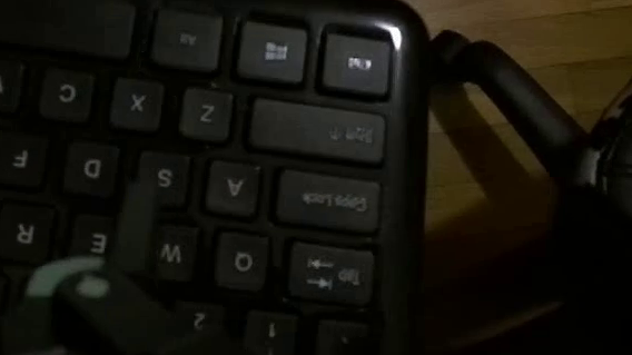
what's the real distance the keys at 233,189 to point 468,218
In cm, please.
85.4 cm
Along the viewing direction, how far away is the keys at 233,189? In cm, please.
22.0 cm
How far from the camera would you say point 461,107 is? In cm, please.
105.4 cm
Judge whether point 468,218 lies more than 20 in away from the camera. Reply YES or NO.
YES
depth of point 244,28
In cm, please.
22.7 cm
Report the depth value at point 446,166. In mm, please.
1047 mm
